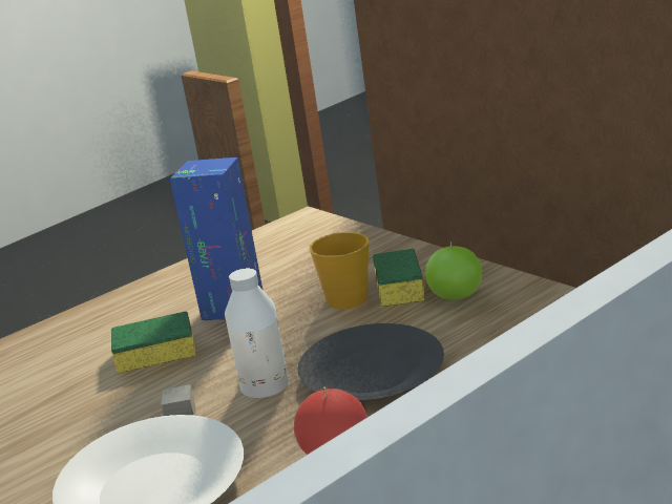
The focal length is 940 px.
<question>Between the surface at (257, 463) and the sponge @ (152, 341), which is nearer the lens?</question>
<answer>The surface at (257, 463)</answer>
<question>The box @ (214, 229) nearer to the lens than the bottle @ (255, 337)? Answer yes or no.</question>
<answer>No</answer>
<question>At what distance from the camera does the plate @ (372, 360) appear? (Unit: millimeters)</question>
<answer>1081 millimetres</answer>
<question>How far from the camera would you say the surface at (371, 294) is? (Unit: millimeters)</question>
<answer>1245 millimetres</answer>
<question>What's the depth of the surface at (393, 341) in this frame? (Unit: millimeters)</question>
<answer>1104 millimetres</answer>
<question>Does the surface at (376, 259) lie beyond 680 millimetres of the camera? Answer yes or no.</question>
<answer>Yes</answer>
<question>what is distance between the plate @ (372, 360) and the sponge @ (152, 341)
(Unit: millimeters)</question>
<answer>270 millimetres</answer>
